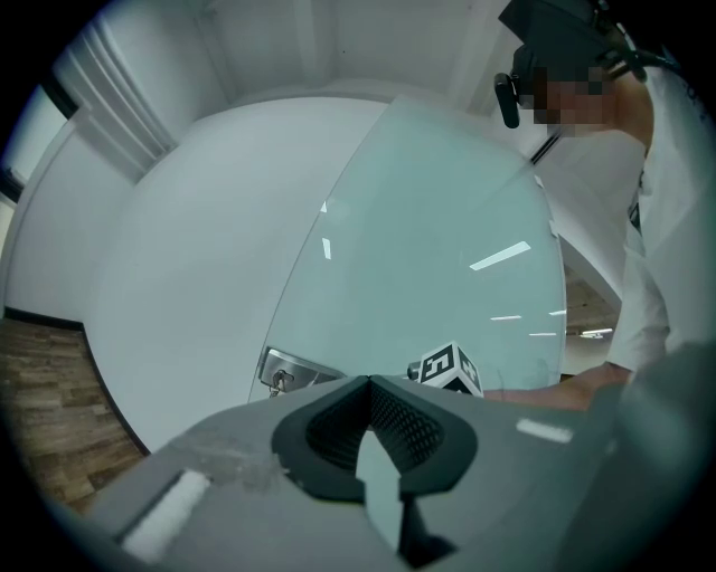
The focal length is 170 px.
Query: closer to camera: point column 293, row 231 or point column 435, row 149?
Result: point column 293, row 231
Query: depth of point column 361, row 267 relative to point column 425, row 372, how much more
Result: 16.0 cm
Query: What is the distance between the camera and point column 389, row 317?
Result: 34.1 cm
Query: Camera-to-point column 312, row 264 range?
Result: 35.1 cm
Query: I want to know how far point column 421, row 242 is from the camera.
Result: 38.3 cm
